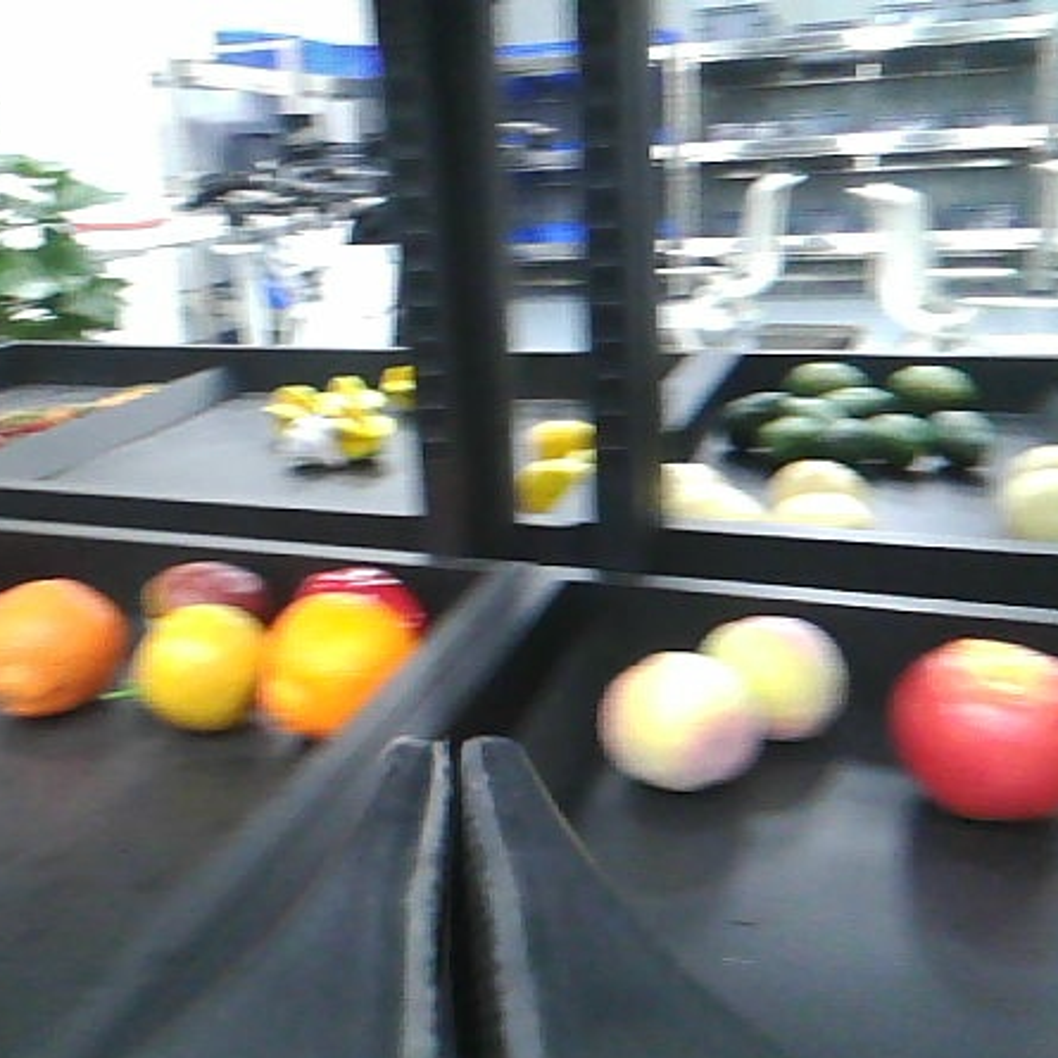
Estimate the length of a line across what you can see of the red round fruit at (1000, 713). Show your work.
Actual span ~ 9.1 cm
Endpoints: (1000, 643), (1000, 819)
Apparent span = 819 - 643 = 176 px
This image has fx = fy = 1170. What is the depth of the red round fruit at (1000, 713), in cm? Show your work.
Depth = focal length * actual span / apparent span = 1170 * 9.1 / 176 = 60.5 cm
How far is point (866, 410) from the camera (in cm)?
130.9
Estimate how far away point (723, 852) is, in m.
0.612
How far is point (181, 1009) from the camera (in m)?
0.425
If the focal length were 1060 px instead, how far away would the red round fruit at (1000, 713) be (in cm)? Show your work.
Depth = focal length * actual span / apparent span = 1060 * 9.1 / 176 = 54.8 cm
